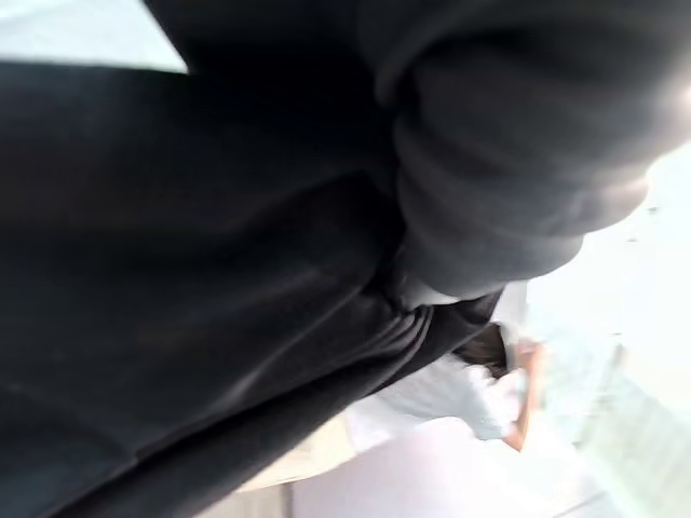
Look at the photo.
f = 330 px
viewer distance to the surface at <215, 165>:
3.2 inches
the surface at <65, 220> observed depth:
2.9 inches
camera-to-surface at <392, 87> distance:
2.7 inches
the surface at <26, 323> distance to camera:
2.8 inches
